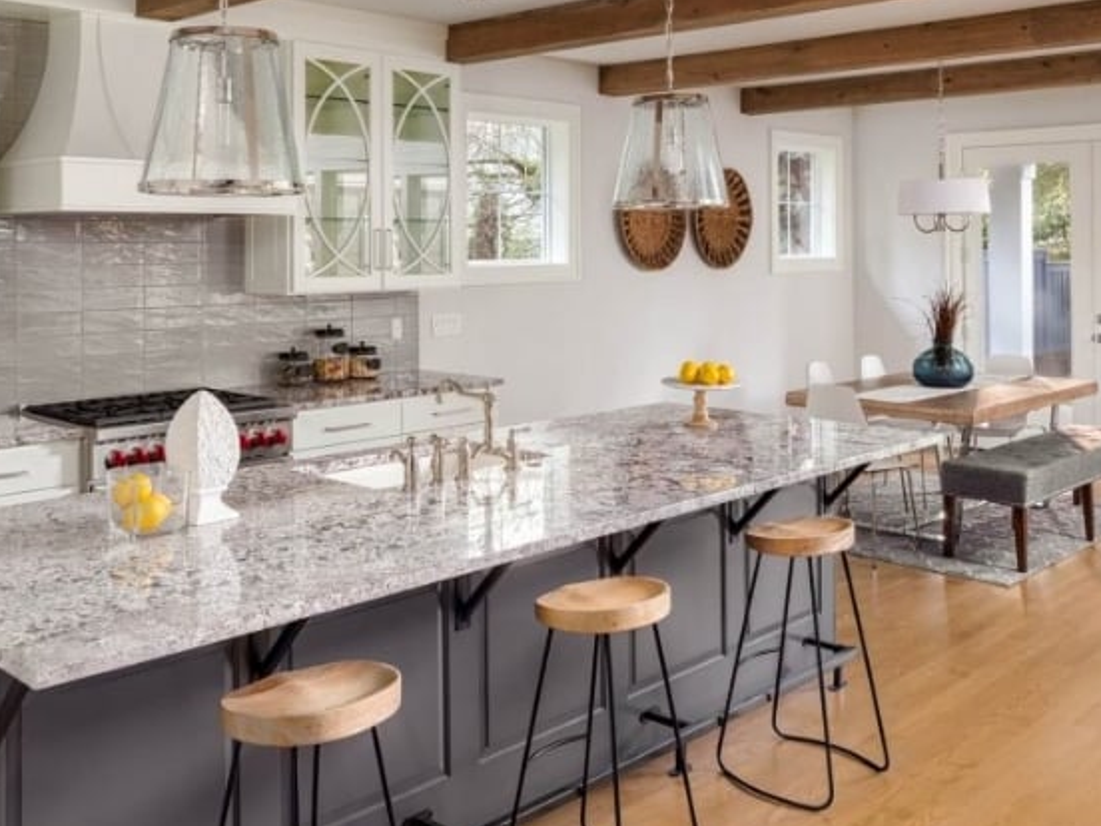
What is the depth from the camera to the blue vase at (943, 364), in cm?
661.3
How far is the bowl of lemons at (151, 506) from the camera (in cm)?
254.7
